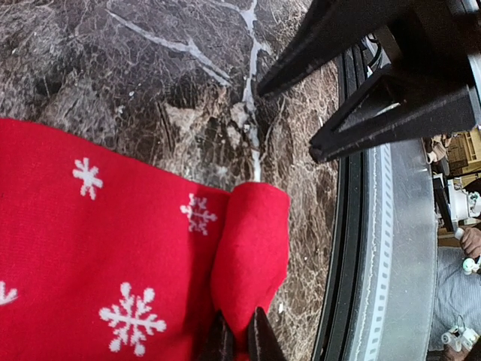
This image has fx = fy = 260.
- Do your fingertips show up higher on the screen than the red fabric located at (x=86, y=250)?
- No.
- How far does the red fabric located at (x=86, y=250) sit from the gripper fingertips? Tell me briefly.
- About 6.1 cm from the red fabric located at (x=86, y=250).
